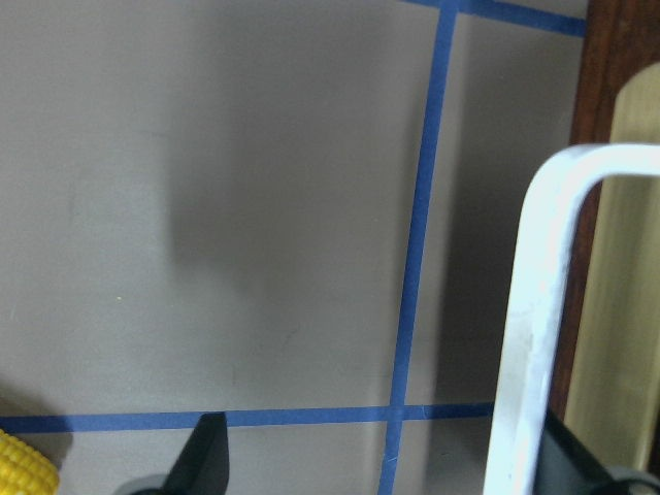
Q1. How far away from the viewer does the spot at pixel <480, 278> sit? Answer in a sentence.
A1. That's 29.7 cm.

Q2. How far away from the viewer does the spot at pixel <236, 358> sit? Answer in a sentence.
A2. That's 27.0 cm.

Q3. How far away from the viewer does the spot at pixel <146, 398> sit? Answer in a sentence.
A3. That's 26.2 cm.

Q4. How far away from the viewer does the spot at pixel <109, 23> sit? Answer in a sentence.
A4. That's 22.4 cm.

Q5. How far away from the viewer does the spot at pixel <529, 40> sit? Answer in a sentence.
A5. That's 27.4 cm.

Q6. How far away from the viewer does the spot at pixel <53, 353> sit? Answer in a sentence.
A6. That's 24.7 cm.

